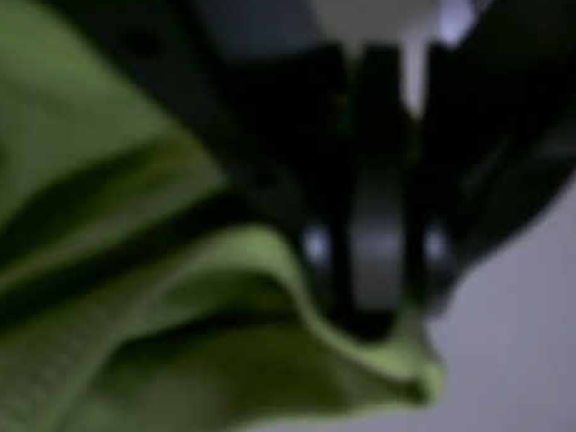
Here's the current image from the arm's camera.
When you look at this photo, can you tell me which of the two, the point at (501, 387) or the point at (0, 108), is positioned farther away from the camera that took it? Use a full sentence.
Of the pair the point at (501, 387) and the point at (0, 108), the one farther out is the point at (501, 387).
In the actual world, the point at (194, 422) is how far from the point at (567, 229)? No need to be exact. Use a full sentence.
The distance separating the point at (194, 422) and the point at (567, 229) is roughly 18 cm.
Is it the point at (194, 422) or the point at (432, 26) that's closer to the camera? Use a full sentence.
Between the point at (432, 26) and the point at (194, 422), the nearer to the camera turns out to be the point at (194, 422).
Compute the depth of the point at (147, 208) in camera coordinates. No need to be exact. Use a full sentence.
From the viewpoint of this photo, the point at (147, 208) is 15 cm away.
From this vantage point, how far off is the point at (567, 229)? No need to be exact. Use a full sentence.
From the viewpoint of this photo, the point at (567, 229) is 26 cm away.
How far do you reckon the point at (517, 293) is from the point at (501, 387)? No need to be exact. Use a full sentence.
The segment joining the point at (517, 293) and the point at (501, 387) has a length of 4 cm.
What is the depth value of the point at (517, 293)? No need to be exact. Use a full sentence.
The point at (517, 293) lies at roughly 25 cm from the camera.
